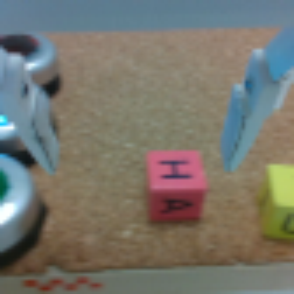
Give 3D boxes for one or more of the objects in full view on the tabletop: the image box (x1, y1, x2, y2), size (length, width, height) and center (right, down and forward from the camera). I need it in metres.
- red letter cube: [147, 150, 206, 220], [0.037, 0.033, 0.035], [0.018, 0.027, 0.250] m

